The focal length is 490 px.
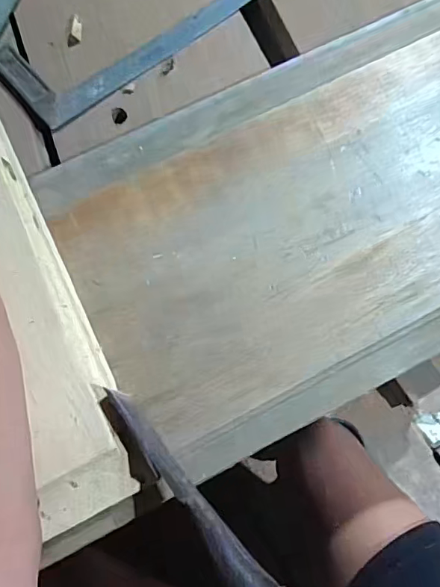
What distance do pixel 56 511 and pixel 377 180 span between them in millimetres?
324

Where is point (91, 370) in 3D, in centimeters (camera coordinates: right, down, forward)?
(-8.3, 5.0, 31.6)

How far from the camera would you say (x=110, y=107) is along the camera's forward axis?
0.458m

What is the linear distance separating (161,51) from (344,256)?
0.917 ft

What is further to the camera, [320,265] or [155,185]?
[155,185]

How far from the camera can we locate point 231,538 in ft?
0.861

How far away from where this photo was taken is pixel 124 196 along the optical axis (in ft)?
1.277

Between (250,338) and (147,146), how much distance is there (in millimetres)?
188

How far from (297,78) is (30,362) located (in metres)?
0.315

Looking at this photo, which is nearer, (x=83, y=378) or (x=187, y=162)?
(x=83, y=378)

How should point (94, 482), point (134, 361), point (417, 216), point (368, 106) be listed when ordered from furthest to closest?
point (368, 106)
point (417, 216)
point (134, 361)
point (94, 482)

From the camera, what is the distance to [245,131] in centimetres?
40.3

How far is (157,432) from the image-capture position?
0.310 meters

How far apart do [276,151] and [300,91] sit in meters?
0.064

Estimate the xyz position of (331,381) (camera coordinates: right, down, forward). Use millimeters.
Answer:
(75, 60, 329)

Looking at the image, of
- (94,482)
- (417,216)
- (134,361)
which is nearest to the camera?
(94,482)

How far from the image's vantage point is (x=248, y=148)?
39.7 centimetres

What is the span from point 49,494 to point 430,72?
1.418ft

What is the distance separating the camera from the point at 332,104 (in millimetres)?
408

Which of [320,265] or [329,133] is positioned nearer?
[320,265]

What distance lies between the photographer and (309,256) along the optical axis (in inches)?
14.14

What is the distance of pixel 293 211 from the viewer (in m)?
0.375

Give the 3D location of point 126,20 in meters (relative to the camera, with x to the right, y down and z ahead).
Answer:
(-0.093, -0.271, 0.499)
